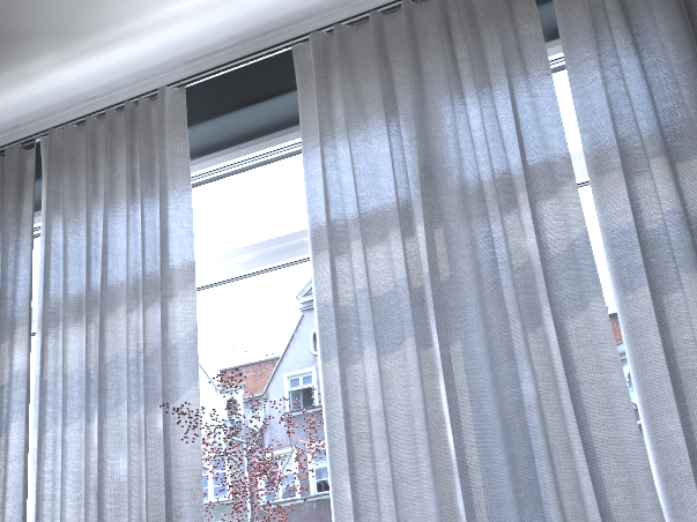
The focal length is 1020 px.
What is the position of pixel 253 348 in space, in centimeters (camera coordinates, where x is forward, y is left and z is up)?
(369, 34, -31)

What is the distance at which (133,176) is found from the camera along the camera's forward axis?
11.9 feet

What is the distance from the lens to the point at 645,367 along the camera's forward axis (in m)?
2.70

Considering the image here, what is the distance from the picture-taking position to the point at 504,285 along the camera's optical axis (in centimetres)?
293

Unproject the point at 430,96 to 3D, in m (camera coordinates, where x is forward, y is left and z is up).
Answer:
(3.26, -0.26, 0.52)

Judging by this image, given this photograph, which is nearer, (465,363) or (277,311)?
(465,363)

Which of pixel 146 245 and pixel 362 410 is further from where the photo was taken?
pixel 146 245

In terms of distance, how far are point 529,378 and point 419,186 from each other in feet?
2.33

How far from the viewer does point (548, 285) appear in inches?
112

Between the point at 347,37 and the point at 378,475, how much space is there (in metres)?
1.46

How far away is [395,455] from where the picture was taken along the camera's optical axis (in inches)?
113

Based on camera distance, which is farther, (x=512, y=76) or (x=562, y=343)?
(x=512, y=76)

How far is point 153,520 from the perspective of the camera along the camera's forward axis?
3113 mm

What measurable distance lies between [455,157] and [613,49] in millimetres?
548

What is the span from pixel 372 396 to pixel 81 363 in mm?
1097

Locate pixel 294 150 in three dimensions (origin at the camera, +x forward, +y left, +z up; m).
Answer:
(3.90, 0.21, 0.42)

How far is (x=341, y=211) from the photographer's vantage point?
321cm

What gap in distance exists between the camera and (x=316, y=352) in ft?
11.7

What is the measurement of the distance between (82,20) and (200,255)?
979 mm

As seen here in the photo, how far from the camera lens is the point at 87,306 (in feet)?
11.5

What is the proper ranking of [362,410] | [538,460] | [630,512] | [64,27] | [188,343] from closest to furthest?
[630,512]
[538,460]
[362,410]
[188,343]
[64,27]

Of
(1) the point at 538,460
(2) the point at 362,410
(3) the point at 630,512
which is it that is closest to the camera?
(3) the point at 630,512

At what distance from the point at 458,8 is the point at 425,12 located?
0.37 feet
